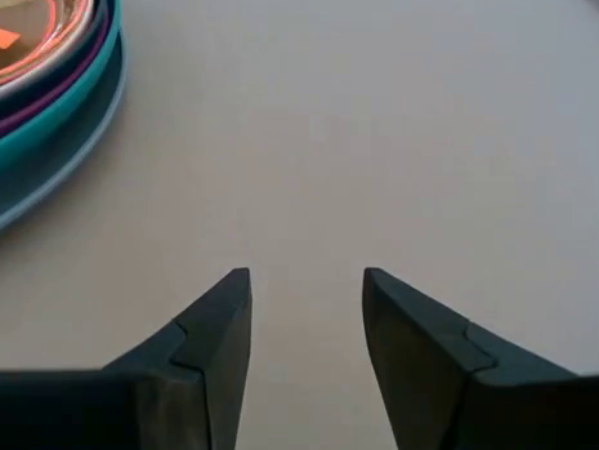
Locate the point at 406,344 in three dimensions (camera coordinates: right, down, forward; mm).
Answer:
(20, 23, 82)

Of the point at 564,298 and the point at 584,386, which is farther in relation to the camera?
the point at 564,298

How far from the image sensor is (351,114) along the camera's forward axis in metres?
0.252

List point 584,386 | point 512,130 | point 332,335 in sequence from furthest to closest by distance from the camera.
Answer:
point 512,130, point 332,335, point 584,386

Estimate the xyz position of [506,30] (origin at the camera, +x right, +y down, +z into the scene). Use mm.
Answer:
(160, -150, 335)

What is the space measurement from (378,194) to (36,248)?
16.4cm

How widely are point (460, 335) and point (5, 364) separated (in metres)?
0.155

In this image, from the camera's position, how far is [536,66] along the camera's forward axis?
0.313 m

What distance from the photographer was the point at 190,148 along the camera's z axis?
0.217 metres

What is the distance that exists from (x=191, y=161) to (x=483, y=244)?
0.502 feet

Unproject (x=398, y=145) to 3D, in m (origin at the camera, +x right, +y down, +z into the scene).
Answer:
(0.056, -0.046, 0.244)

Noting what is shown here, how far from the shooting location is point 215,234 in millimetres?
191

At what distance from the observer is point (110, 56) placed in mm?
214

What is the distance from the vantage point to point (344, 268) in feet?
0.632

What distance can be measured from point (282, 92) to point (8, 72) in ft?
0.467

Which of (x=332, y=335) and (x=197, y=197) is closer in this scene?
(x=332, y=335)

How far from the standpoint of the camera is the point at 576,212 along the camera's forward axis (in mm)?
239

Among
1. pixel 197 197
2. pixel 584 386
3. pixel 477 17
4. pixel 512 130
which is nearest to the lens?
pixel 584 386

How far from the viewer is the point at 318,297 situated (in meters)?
0.182

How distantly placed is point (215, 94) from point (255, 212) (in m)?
0.086

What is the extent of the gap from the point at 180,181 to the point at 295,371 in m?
0.106

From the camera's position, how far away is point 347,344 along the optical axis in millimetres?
173

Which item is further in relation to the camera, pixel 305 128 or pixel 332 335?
pixel 305 128
